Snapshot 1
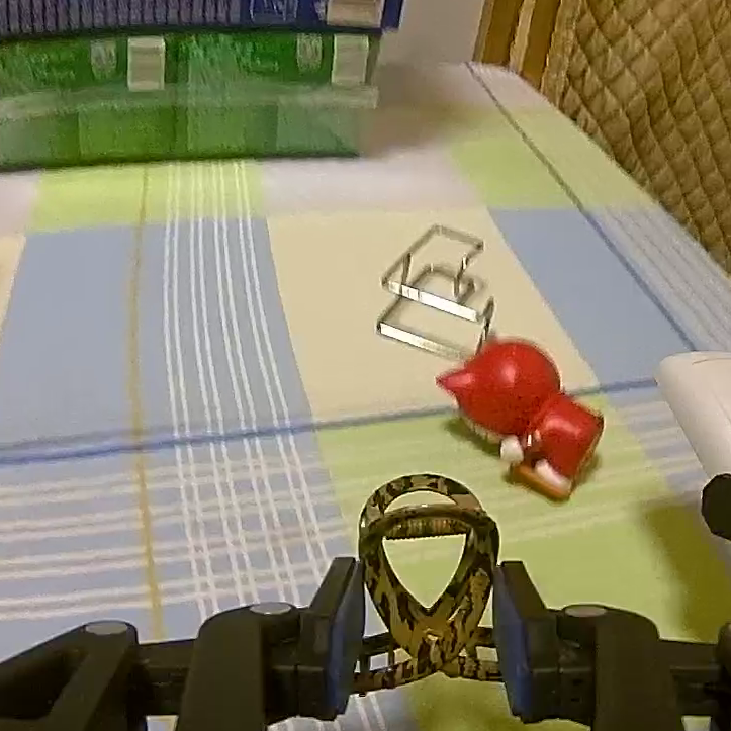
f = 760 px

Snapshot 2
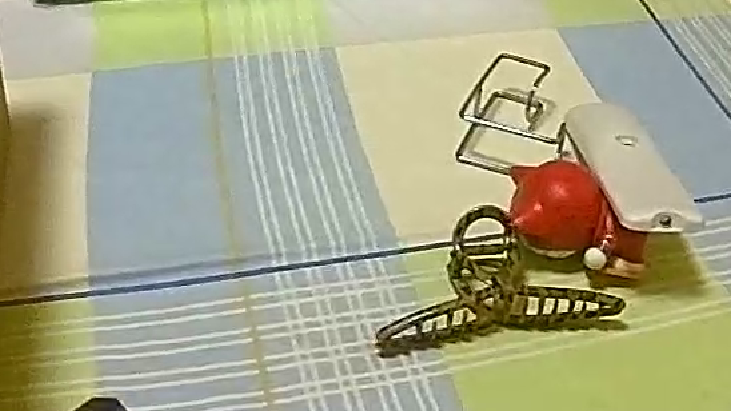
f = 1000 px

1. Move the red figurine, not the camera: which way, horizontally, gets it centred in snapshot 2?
left
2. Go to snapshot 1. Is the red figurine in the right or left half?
right
